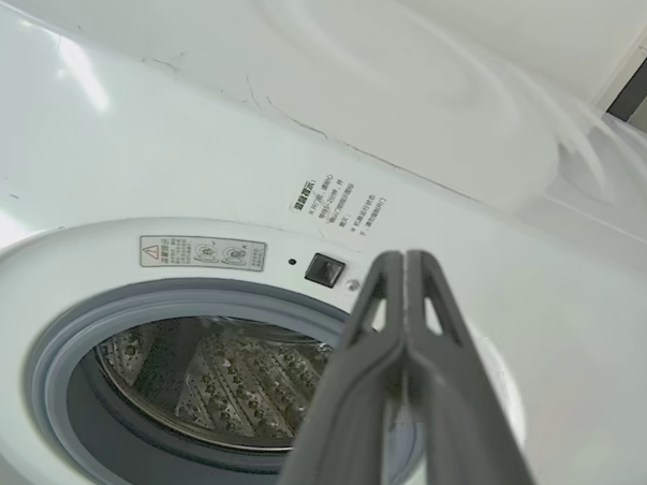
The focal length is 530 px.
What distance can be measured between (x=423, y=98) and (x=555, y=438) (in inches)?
12.21

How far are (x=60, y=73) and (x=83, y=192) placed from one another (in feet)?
0.231

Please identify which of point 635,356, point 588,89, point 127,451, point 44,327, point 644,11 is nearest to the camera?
point 635,356

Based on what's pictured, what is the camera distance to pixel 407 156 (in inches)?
12.50

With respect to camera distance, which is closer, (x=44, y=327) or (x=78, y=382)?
(x=44, y=327)

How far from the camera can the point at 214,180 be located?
1.026 feet

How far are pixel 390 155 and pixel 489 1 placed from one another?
24.79 inches

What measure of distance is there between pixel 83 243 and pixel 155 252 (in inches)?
1.79

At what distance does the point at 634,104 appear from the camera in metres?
0.861

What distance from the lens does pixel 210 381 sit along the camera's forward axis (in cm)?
78.4

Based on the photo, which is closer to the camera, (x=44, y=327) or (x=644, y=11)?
(x=44, y=327)

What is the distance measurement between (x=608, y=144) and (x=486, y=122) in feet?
0.868

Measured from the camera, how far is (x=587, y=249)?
324 millimetres

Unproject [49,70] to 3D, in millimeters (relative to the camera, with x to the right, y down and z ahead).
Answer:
(-137, -88, 286)

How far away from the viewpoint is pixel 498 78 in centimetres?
62.2

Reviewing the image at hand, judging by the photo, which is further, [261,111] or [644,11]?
[644,11]

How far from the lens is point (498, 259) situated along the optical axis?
32.7cm

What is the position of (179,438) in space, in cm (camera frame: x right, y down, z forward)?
(-16.1, 22.3, 63.2)

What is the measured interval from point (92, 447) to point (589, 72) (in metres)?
0.878

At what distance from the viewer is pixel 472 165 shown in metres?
0.352

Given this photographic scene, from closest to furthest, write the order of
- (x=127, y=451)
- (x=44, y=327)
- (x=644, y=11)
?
1. (x=44, y=327)
2. (x=127, y=451)
3. (x=644, y=11)

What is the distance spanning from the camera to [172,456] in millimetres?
603

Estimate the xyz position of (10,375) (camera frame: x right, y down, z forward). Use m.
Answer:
(-0.251, 0.107, 0.463)
